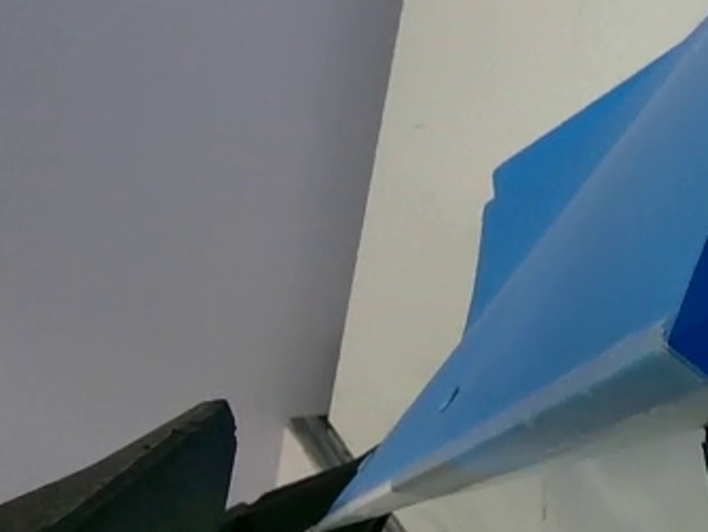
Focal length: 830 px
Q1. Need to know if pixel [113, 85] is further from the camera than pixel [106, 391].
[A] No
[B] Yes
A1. A

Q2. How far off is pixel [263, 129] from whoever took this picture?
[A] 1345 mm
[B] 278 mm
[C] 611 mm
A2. C

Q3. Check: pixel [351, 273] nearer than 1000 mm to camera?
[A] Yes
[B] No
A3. A

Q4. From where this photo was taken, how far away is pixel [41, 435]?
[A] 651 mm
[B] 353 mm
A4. A

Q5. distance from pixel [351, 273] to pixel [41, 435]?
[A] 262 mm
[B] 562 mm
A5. A

